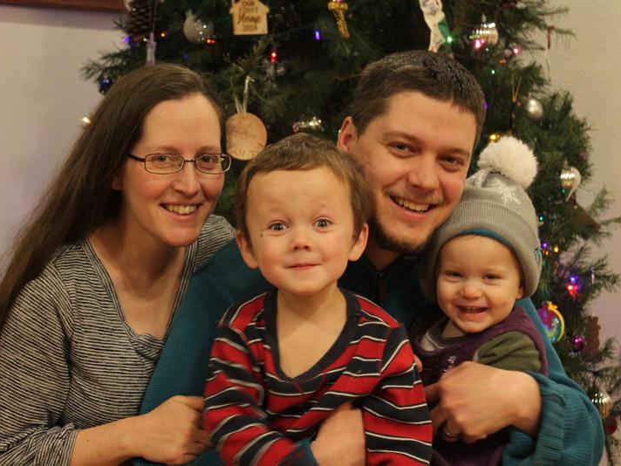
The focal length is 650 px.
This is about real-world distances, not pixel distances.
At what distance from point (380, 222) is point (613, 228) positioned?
6.85 ft

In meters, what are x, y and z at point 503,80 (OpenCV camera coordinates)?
(0.65, -0.51, 2.19)

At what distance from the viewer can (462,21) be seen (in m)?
2.09

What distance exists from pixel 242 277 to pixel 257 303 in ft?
0.85

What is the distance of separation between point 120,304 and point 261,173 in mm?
545

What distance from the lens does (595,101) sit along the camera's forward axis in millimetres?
3118

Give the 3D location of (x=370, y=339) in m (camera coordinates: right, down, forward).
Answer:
(0.10, 0.18, 1.12)

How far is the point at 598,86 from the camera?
122 inches

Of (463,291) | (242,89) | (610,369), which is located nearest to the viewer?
(463,291)

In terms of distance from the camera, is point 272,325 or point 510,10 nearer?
point 272,325

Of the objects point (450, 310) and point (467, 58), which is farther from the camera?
point (467, 58)

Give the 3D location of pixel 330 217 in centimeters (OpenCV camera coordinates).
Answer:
(3, -3, 112)

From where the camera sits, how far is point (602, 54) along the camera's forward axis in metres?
3.09

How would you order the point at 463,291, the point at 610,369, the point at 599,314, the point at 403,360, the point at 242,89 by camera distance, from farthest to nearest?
the point at 599,314 → the point at 610,369 → the point at 242,89 → the point at 463,291 → the point at 403,360

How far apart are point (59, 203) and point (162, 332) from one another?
38 cm

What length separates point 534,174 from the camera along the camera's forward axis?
153 centimetres

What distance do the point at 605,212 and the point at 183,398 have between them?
2.49 metres

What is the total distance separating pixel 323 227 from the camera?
1.11 metres

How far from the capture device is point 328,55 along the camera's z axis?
7.08 ft

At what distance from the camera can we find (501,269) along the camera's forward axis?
1.36 meters

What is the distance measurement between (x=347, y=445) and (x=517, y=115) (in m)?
1.49

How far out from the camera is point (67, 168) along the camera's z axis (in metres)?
1.51

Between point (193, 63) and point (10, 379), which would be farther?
point (193, 63)
